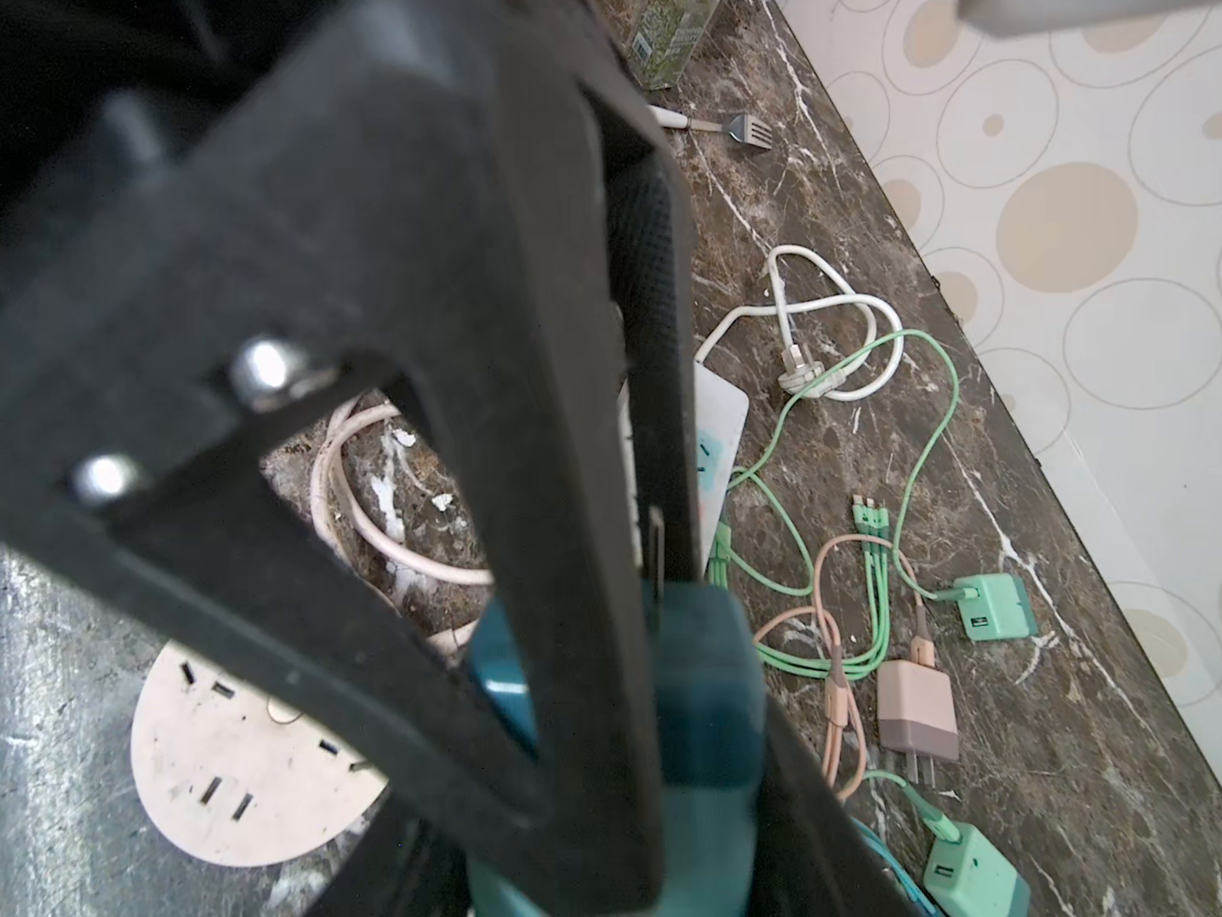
With y growing downward, would a filter keeping objects whose y is greater than the y of the bottle @ (x=663, y=42) keep the plug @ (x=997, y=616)? Answer in JSON.
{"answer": "yes"}

Would panning the wrist camera slightly left bring the plug nearer the image centre? Answer in JSON.
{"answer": "no"}

With y pointing up, when moving the mouse from the plug to the bottle @ (x=663, y=42), is the vertical offset positive or negative? Answer in JSON.
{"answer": "positive"}

Shifting the plug which way, right or left in the camera view, would widen the horizontal gap between it and the bottle @ (x=663, y=42)? Answer in JSON.
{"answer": "right"}

